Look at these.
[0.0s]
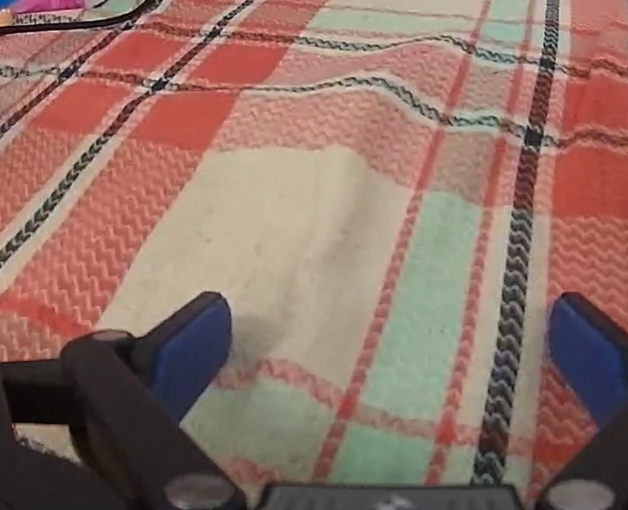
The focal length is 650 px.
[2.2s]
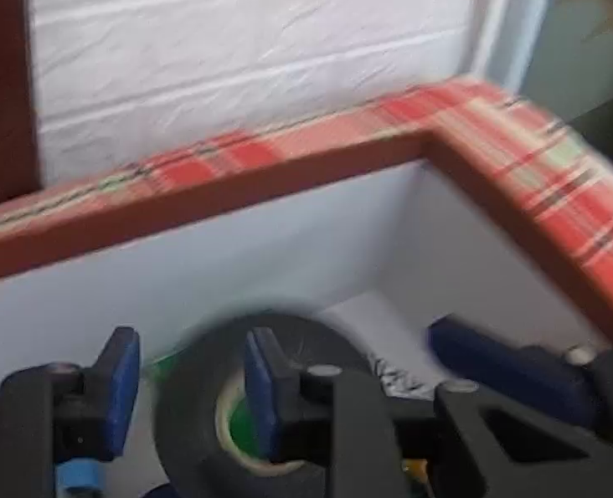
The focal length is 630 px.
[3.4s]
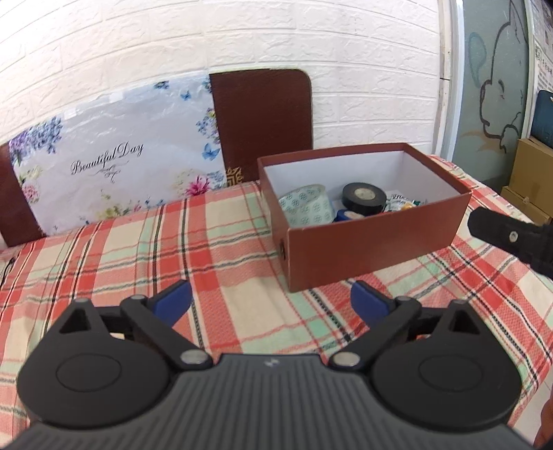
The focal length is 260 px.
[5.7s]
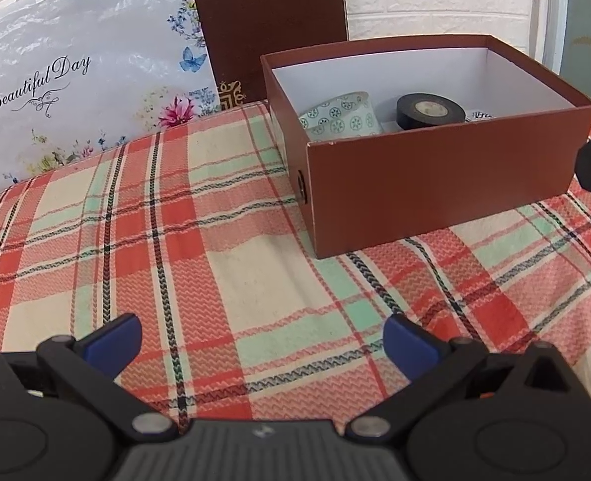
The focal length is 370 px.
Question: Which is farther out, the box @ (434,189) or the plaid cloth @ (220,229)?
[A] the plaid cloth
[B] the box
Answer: A

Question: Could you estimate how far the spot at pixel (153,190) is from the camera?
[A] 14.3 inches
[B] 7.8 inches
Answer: A

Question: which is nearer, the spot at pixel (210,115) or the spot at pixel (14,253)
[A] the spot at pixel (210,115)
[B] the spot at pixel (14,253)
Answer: B

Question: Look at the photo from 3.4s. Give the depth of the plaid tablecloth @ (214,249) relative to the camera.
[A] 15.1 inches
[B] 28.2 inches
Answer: A

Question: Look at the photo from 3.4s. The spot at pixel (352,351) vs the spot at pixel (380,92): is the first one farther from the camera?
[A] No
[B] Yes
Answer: A

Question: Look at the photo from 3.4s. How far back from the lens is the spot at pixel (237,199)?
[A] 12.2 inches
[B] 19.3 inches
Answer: B

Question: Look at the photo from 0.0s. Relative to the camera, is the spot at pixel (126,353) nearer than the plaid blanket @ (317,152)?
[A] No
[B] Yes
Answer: B

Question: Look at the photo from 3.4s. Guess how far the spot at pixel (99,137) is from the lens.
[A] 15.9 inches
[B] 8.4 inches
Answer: A

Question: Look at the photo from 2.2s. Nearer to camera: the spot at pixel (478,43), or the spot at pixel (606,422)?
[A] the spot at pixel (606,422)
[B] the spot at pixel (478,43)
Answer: A

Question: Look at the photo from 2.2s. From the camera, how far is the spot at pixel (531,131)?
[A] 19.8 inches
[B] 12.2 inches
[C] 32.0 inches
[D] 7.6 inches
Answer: A

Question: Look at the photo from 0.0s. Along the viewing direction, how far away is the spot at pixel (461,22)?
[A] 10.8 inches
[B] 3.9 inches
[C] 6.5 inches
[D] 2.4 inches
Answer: A

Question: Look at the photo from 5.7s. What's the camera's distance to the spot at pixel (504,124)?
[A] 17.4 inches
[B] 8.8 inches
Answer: B

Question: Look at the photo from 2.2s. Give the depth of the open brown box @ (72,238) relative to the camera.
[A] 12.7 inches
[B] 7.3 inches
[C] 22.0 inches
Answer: B

